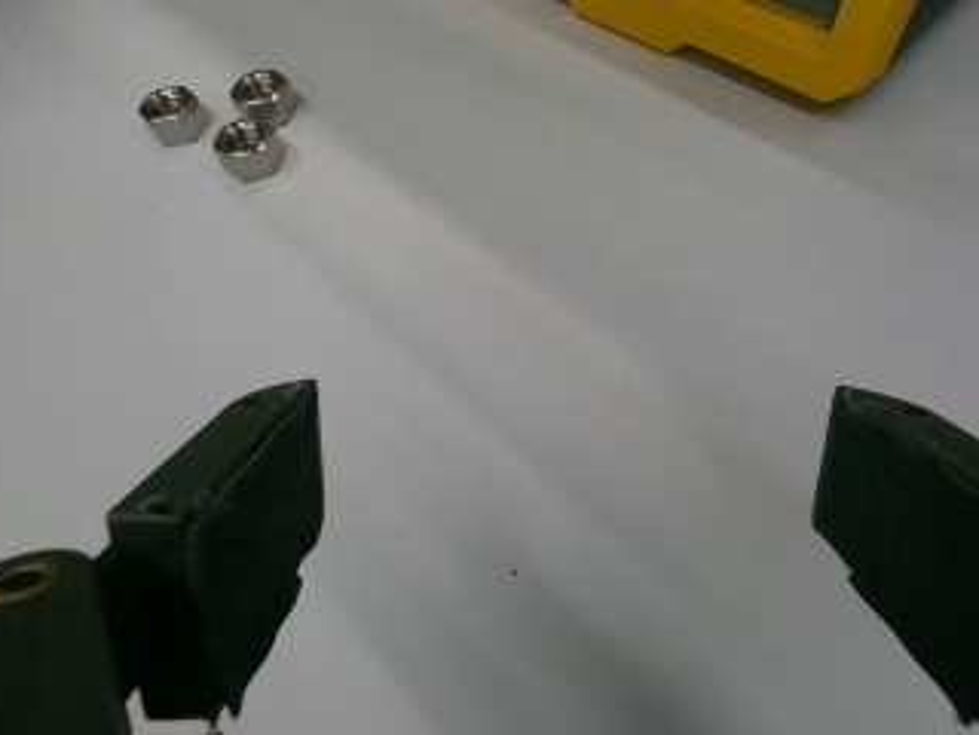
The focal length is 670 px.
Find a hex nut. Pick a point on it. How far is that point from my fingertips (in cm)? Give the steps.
Where the fingertips would meet: pixel (556, 406), depth ≈ 11.2 cm
Hex nut: pixel (249, 145), depth ≈ 25.4 cm
Ahead = object depth - fingertip depth = 25.4 - 11.2 = 14.2 cm
Right of the fingertips ≈ -10.6 cm
Down from the fingertips ≈ -9.1 cm
Total distance = sqrt(ahead^2 + right^2 + down^2) = sqrt(14.2^2 + (-10.6)^2 + (-9.1)^2) = 19.9 cm
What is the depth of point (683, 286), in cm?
20.2
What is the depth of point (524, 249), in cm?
21.6
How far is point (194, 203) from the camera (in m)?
0.242
